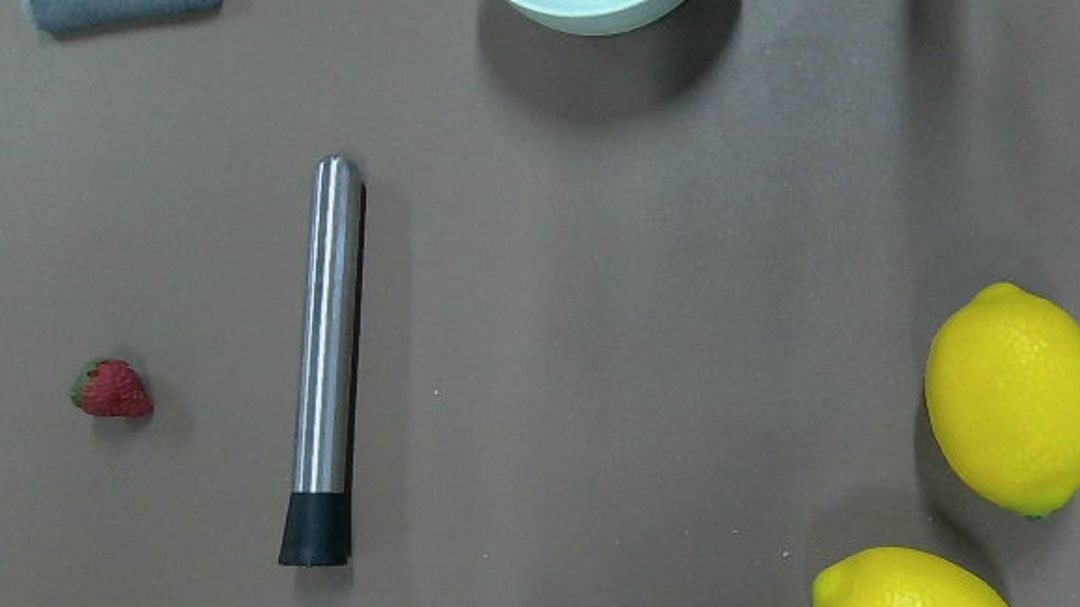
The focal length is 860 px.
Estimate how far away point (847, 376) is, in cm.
39.1
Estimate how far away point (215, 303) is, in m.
0.464
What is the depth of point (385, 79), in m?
0.458
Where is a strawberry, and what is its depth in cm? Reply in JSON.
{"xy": [109, 391], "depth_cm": 44.4}
